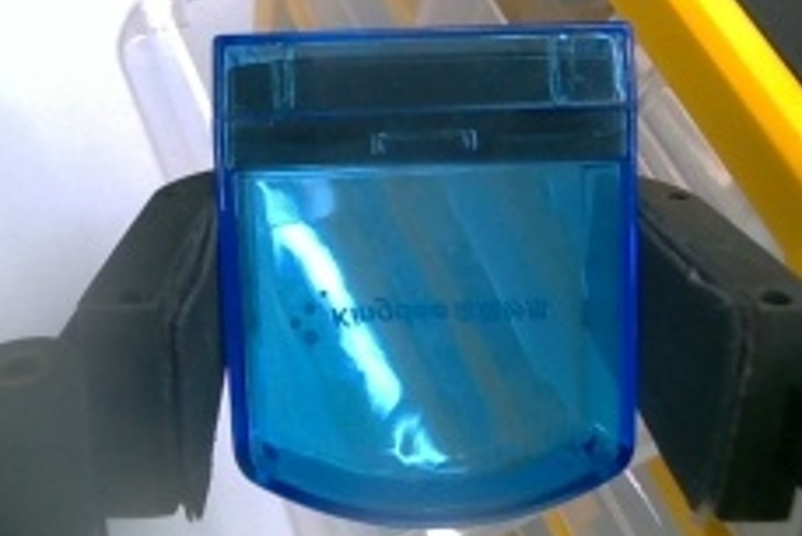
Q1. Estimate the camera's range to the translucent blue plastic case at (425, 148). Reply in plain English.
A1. The estimated depth of the translucent blue plastic case at (425, 148) from the camera is 8.5 centimetres.

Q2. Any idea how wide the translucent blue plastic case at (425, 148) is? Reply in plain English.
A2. Width-wise, the translucent blue plastic case at (425, 148) comes in at 4.5 centimetres.

